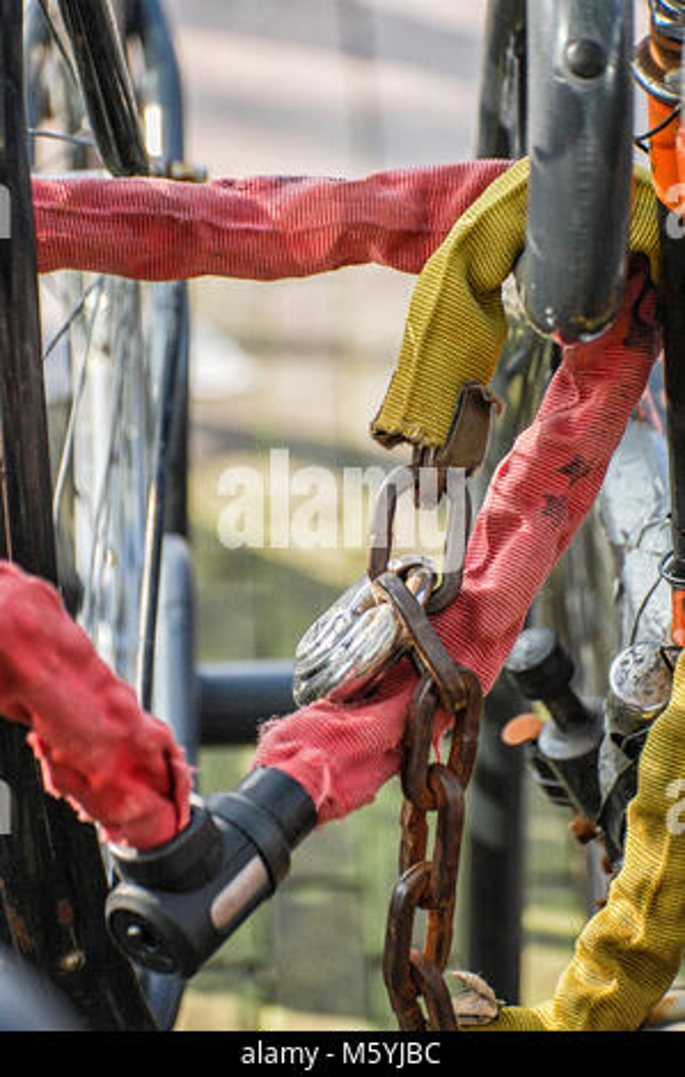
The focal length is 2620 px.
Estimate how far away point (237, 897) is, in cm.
81.7
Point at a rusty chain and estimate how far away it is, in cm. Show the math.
Pixel: (429, 780)
Endpoints: (424, 454), (424, 1027)
Apparent size = 1027 - 454 = 573 px
Actual size ≈ 18.8 cm
Distance from the camera = focal length × actual size / apparent size = 2620 × 18.8 / 573 = 86.0 cm
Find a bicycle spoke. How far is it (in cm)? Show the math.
Pixel: (74, 409)
Endpoints: (56, 523), (101, 278)
Apparent size = √((101 - 56)² + (523 - 278)²) = 249 px
Actual size ≈ 11.3 cm
Distance from the camera = focal length × actual size / apparent size = 2620 × 11.3 / 249 = 118.9 cm
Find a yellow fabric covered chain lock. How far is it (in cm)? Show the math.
Pixel: (473, 308)
Endpoints: (374, 436), (638, 168)
Apparent size = √((638 - 374)² + (436 - 168)²) = 376 px
Actual size ≈ 13.1 cm
Distance from the camera = focal length × actual size / apparent size = 2620 × 13.1 / 376 = 91.3 cm
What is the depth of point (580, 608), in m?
1.310
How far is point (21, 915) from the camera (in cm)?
93.1
